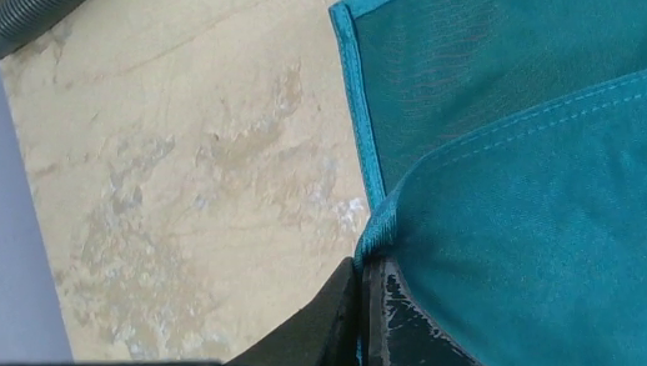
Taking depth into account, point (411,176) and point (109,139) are 7.3 in apart.
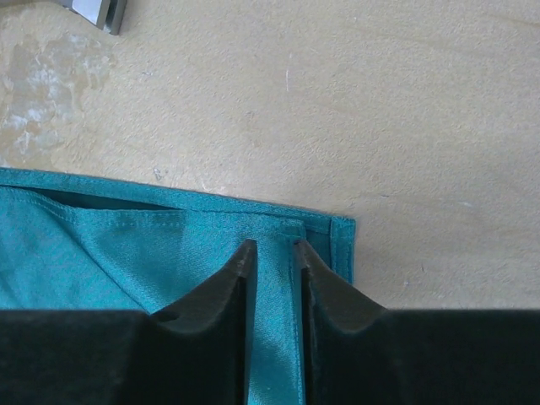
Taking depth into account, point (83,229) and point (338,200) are 4.8 in apart.
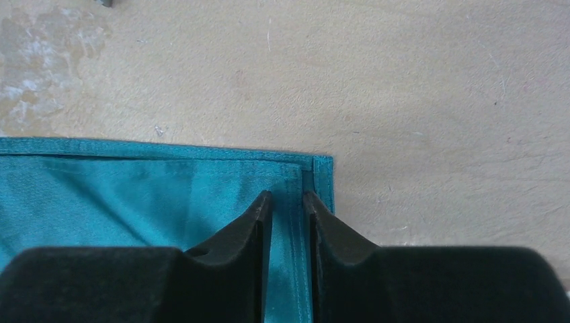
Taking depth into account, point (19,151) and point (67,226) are 1.9 in apart.
